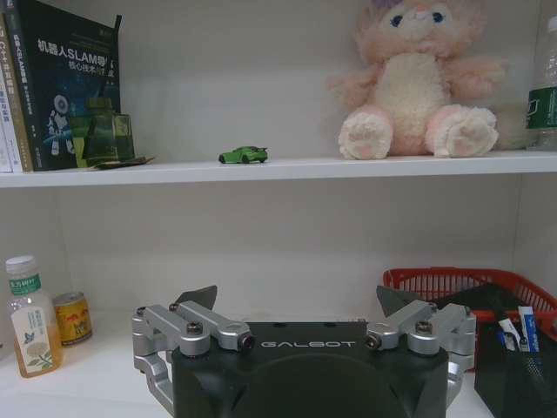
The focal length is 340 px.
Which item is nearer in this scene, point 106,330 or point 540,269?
point 540,269

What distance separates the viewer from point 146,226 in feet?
2.456

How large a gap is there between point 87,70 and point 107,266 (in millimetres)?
418

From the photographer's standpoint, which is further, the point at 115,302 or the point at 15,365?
the point at 115,302

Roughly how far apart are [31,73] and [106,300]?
509 millimetres

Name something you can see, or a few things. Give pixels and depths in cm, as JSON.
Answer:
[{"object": "tiny green toy car", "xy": [243, 154], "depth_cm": 49.1}]

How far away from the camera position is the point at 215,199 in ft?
2.337

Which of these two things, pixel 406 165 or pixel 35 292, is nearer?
pixel 406 165

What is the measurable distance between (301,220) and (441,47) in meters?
0.379

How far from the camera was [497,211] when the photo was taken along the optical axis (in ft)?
2.109

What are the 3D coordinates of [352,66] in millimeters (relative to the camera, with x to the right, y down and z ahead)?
(134, -266, 621)

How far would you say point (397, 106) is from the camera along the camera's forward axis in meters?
0.499

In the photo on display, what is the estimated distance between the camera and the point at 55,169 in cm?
56.1

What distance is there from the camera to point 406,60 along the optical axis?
506 mm

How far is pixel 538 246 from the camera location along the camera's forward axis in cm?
57.8

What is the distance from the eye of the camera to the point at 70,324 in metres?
0.655

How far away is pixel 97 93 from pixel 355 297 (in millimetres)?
649

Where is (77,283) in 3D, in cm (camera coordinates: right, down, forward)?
(-47.8, 16.7, 80.6)
